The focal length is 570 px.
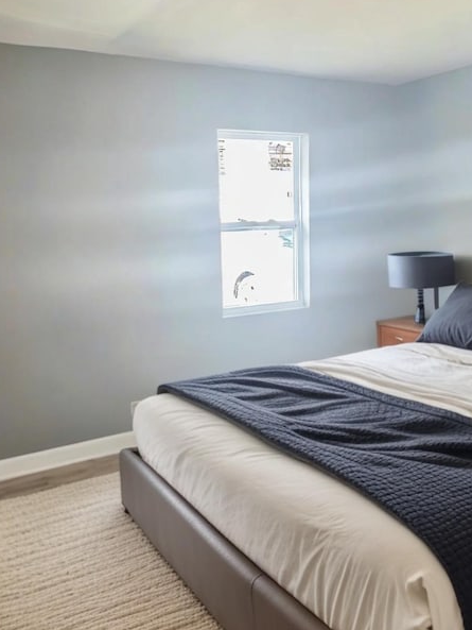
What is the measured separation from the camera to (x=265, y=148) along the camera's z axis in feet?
13.3

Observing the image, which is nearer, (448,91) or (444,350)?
(444,350)

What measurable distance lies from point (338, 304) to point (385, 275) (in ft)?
1.71

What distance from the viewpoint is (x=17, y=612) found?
2069mm

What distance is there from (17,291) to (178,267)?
1.01 meters

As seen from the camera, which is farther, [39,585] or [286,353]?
[286,353]

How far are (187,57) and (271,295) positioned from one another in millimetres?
1717

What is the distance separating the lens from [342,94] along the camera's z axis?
4243mm

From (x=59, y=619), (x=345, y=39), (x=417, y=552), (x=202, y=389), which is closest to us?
(x=417, y=552)

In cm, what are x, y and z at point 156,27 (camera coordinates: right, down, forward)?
(-40, -146, 283)

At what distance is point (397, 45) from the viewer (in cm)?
337

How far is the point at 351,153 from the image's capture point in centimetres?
432

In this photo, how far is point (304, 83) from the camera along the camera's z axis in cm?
406

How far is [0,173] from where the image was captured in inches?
120

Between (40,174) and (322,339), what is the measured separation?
2.35 metres

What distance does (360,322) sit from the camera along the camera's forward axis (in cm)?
454

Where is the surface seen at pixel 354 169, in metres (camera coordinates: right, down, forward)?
(0.90, -1.11, 4.34)

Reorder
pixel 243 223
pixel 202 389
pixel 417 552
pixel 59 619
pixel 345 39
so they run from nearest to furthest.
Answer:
pixel 417 552 → pixel 59 619 → pixel 202 389 → pixel 345 39 → pixel 243 223

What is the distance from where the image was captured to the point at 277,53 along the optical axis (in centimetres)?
341

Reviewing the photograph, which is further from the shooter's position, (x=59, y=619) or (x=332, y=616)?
(x=59, y=619)

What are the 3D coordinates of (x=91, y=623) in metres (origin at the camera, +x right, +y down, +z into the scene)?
(-0.51, 1.09, 2.02)

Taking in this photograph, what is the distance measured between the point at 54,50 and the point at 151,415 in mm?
2124

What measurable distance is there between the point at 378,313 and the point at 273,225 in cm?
120
